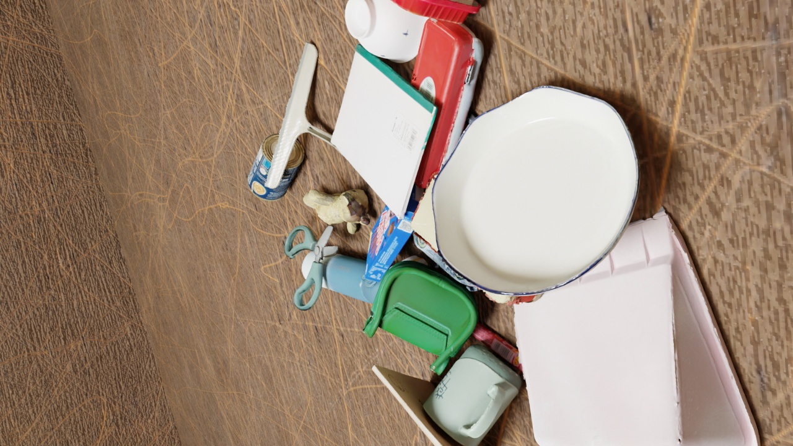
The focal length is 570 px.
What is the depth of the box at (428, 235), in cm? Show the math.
Edge pixels: (427, 185), (535, 300)
True span across the view ≈ 17.7 cm
Apparent span = √((535 - 427)² + (300 - 185)²) = 158 px
Distance from the camera = focal length × true span / apparent span = 570 × 17.7 / 158 = 63.9 cm
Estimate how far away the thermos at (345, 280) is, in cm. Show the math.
Edge pixels: (303, 260), (379, 286)
True span across the view ≈ 12.9 cm
Apparent span = √((379 - 303)² + (286 - 260)²) = 80 px
Distance from the camera = focal length × true span / apparent span = 570 × 12.9 / 80 = 91.9 cm
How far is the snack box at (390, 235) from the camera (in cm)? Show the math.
Edge pixels: (413, 198), (364, 280)
True span across the view ≈ 13.2 cm
Apparent span = √((413 - 364)² + (280 - 198)²) = 96 px
Distance from the camera = focal length × true span / apparent span = 570 × 13.2 / 96 = 78.4 cm
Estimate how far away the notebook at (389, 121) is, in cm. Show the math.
Edge pixels: (358, 45), (400, 218)
True span across the view ≈ 22.9 cm
Apparent span = √((400 - 358)² + (218 - 45)²) = 178 px
Distance from the camera = focal length × true span / apparent span = 570 × 22.9 / 178 = 73.3 cm
